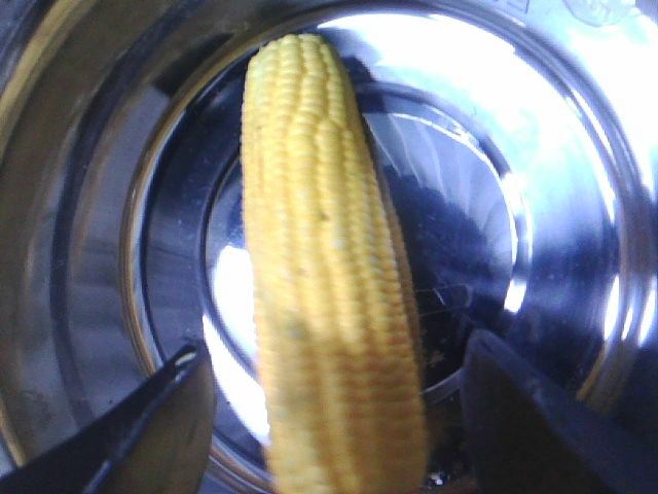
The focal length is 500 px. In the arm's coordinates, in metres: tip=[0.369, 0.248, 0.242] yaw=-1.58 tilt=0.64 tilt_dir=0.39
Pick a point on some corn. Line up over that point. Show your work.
Corn: pixel (336, 318)
Spot straight below the gripper: (357, 368)
Gap right in the picture ≈ -0.005 m
Gap up in the picture ≈ 0.014 m
Picture right, in the arm's axes = (cos(yaw), sin(yaw)) = (cos(-1.58), sin(-1.58)) = (-0.009, -1.000)
Picture up, in the arm's axes = (-sin(yaw), cos(yaw)) = (1.000, -0.009)
Move = gap right × picture right + gap up × picture up = -0.005 × (-0.009, -1.000) + 0.014 × (1.000, -0.009) = (0.014, 0.005) m
Goal = tip + move = (0.369, 0.248) + (0.014, 0.005) = (0.383, 0.253) m
Length of the move = √(0.014² + 0.005²) = 0.015 m
Lined up to begin with (within 0.02 m)? 0.015 < 0.02, so yes
